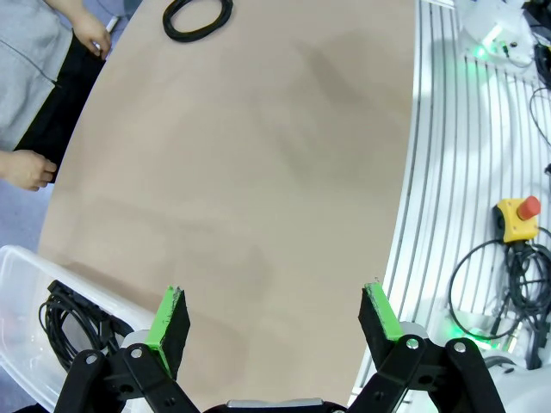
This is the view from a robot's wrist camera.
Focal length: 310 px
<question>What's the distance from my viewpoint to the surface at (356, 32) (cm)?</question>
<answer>47.5</answer>
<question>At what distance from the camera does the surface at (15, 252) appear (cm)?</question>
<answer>36.2</answer>
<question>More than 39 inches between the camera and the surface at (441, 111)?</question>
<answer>no</answer>
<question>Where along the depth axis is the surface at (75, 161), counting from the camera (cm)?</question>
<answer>50.0</answer>
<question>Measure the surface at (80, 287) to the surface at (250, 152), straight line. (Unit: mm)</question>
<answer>304</answer>
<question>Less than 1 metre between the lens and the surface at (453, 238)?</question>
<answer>yes</answer>
